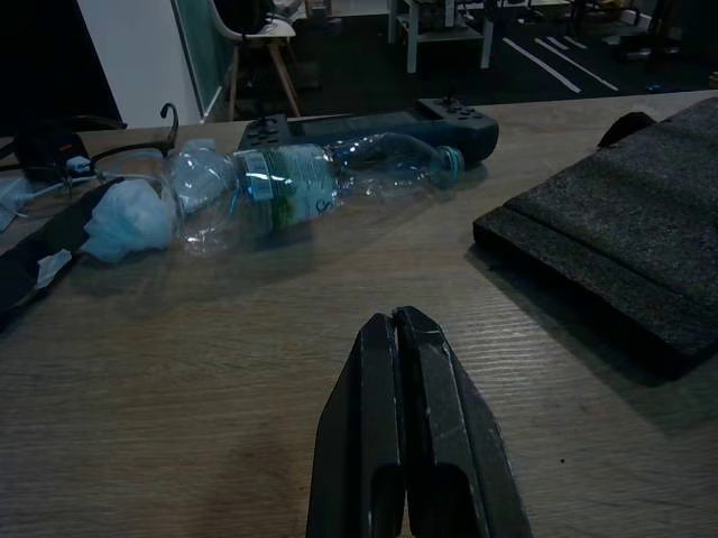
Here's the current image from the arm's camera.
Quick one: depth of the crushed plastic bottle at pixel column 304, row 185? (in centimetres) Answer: Looks like 28.0 cm.
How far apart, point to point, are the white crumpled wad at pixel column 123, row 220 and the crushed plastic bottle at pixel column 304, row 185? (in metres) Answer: ~0.111 m
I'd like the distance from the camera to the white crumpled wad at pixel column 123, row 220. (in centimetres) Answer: Depth: 27.6 cm.
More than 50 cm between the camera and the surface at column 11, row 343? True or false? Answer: False.
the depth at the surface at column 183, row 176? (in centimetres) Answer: It's about 28.4 cm away.
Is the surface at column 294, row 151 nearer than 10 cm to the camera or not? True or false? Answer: False.
